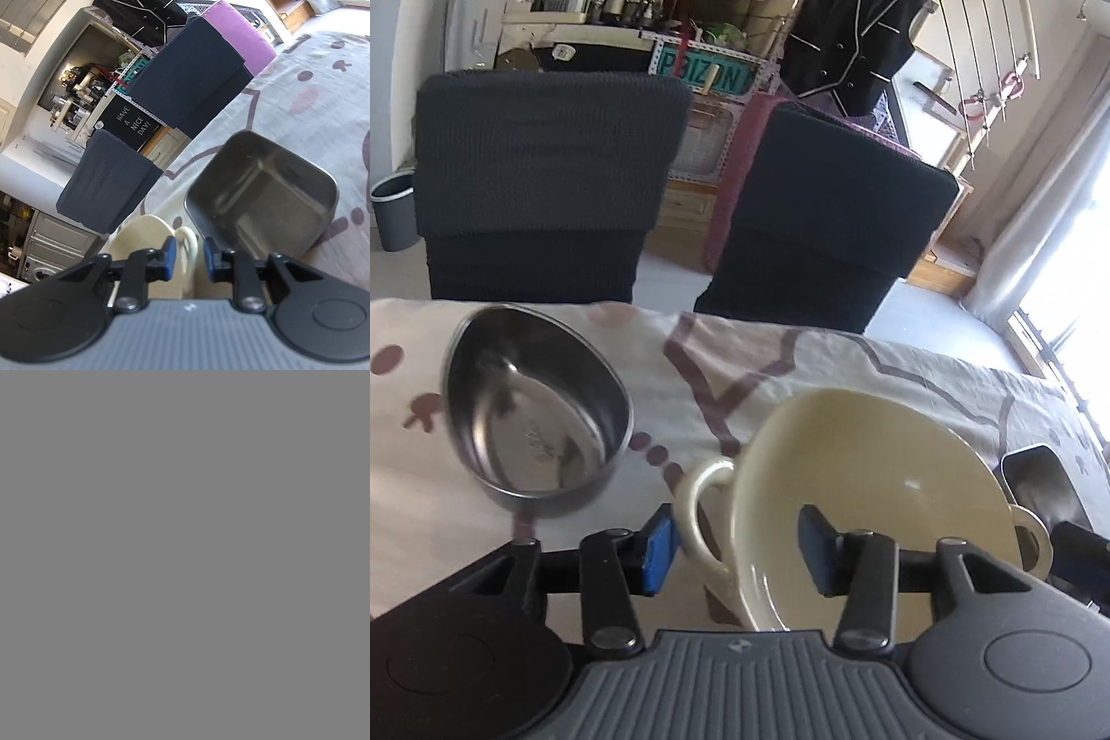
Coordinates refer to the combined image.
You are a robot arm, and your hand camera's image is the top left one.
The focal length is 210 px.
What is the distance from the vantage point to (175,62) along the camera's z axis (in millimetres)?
661

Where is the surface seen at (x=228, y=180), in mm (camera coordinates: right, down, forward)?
(51, -5, 247)

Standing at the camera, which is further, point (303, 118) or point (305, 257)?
point (303, 118)

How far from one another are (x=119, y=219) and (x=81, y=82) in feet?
4.612

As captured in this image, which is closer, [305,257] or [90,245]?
[305,257]

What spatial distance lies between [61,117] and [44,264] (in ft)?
6.408

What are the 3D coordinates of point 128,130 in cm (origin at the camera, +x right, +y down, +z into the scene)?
(-51.7, -49.5, 185.0)

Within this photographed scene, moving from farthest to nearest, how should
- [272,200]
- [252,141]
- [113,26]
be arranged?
1. [113,26]
2. [252,141]
3. [272,200]

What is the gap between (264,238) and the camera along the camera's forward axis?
0.193 meters

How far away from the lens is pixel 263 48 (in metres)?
1.378

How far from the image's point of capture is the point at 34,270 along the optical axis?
2191 millimetres

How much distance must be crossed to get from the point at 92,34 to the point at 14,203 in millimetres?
1972

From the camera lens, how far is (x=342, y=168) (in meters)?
0.157

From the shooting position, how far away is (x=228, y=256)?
9.4cm

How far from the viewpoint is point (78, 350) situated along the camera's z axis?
3.3cm

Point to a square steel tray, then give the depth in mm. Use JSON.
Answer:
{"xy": [264, 196], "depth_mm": 216}

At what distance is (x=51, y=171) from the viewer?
6.017ft

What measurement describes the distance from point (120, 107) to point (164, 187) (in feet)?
5.157
